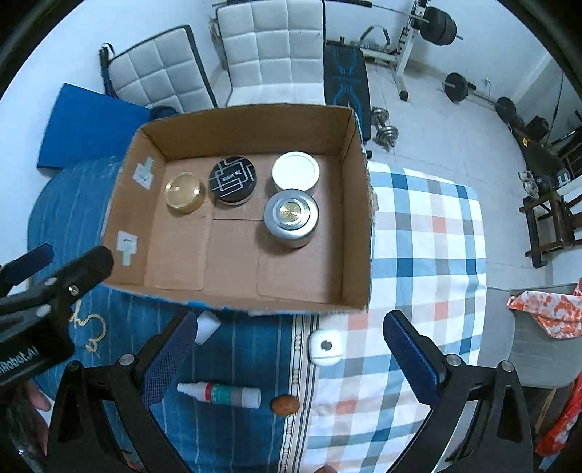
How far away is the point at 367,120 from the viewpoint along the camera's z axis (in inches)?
42.70

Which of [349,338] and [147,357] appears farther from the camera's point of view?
[349,338]

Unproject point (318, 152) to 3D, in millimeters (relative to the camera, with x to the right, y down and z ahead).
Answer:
(49, -157, 348)

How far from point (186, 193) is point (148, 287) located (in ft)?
0.530

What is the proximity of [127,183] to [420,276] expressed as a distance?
1.583 feet

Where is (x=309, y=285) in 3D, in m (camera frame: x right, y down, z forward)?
(0.028, 0.054, 0.313)

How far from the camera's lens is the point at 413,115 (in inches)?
48.67

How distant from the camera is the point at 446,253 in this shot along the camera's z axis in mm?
314

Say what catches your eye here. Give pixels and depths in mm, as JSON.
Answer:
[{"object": "sheet", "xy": [429, 233], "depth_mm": 322}]

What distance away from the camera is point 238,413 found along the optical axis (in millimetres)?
278

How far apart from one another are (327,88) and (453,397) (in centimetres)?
146.8

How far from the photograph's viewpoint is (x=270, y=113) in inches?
10.57

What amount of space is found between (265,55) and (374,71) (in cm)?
128.3

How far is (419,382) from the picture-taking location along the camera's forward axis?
6.5cm

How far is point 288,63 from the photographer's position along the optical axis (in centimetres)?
69.1

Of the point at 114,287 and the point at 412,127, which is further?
the point at 412,127

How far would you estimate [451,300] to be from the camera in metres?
0.298

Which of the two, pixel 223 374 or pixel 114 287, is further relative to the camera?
pixel 223 374
